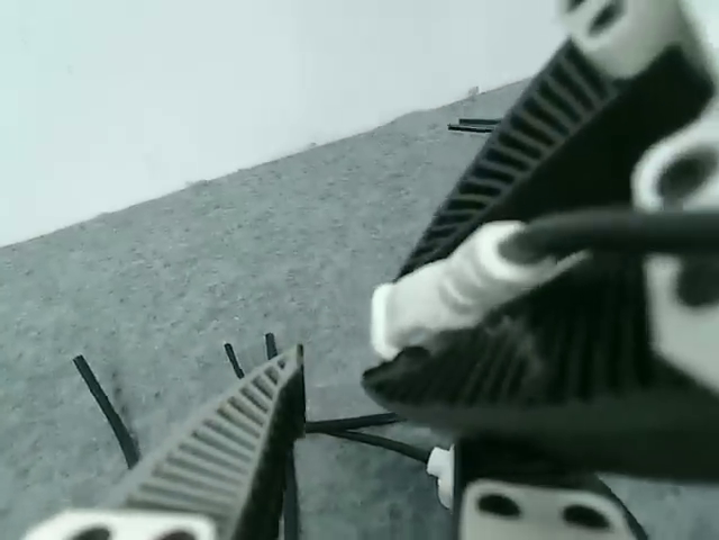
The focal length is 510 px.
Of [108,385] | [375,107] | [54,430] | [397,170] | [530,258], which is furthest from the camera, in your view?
[375,107]

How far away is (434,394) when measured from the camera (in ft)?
0.252

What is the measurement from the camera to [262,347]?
304 millimetres

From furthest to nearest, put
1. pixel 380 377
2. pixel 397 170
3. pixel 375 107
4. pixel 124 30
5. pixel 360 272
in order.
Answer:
pixel 375 107
pixel 397 170
pixel 124 30
pixel 360 272
pixel 380 377

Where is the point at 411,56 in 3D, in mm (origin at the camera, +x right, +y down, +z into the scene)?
(54, -214, 507)

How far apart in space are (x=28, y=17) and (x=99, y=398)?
0.271 m

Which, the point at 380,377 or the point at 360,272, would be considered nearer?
the point at 380,377

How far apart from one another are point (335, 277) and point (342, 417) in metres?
0.114

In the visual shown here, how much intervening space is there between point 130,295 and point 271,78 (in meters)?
0.226

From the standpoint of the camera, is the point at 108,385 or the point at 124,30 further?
the point at 124,30

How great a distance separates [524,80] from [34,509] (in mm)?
593

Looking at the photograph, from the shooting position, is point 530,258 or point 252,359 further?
point 252,359

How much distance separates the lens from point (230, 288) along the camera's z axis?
350 mm

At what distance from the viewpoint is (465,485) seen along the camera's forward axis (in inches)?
3.10

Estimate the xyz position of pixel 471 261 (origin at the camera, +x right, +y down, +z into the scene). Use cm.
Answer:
(1.5, -0.1, 6.5)

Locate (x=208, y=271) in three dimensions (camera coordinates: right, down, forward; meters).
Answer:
(-0.108, 0.000, 0.367)

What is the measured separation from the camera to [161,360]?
0.304 m

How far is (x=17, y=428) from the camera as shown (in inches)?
10.85

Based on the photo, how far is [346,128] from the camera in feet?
1.687

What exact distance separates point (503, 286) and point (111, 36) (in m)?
0.414

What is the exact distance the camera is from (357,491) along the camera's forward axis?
0.754 ft

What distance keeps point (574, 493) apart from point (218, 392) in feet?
0.770

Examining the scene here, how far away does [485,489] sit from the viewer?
7.5cm
